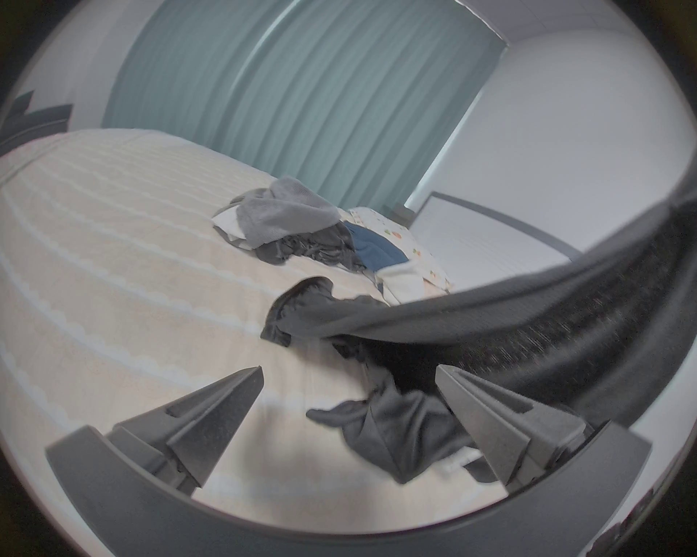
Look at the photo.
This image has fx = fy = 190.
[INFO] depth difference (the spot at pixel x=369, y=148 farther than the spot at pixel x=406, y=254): 54.7 cm
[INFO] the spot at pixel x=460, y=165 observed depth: 104.0 cm
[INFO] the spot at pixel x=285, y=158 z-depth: 125.5 cm
